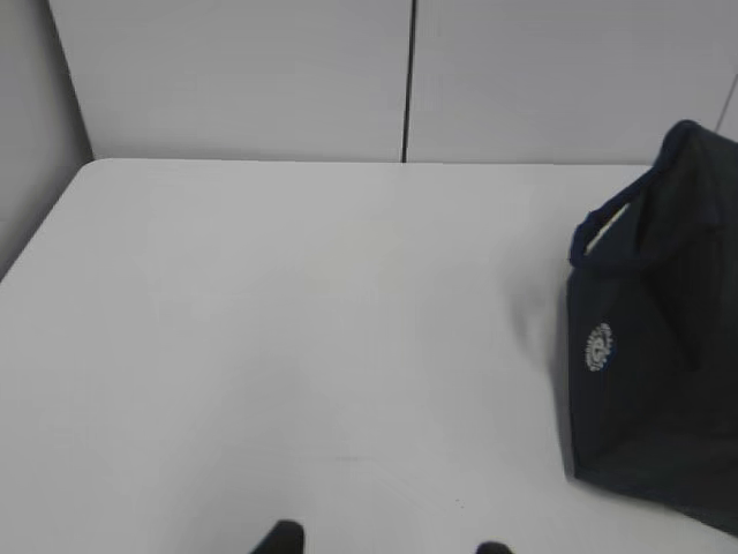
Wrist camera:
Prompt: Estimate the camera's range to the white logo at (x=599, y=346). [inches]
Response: 13.6 in

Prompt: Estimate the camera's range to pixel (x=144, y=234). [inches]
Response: 19.7 in

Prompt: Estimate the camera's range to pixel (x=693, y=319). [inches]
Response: 11.0 in

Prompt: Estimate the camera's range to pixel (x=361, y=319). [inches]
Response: 17.3 in

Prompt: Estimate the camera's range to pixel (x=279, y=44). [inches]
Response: 21.0 in

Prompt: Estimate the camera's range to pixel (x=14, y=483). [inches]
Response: 13.5 in

